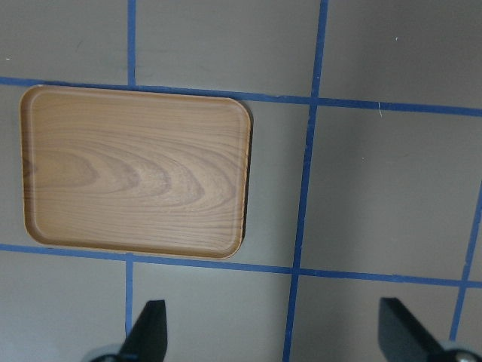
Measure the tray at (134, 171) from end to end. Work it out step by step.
Actual size: about 31.2 cm
Edges: (23, 163), (246, 180)
Size in pixels = sqrt((246 - 23)^2 + (180 - 163)^2) = 224 px
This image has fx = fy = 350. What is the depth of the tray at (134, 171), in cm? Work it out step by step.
Depth = focal length * actual size / size in pixels = 350 * 31.2 / 224 = 48.8 cm
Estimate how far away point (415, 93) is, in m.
0.455
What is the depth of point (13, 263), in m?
0.518
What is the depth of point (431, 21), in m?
0.438
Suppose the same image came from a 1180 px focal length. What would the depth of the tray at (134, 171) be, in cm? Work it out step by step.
Depth = focal length * actual size / size in pixels = 1180 * 31.2 / 224 = 164.4 cm
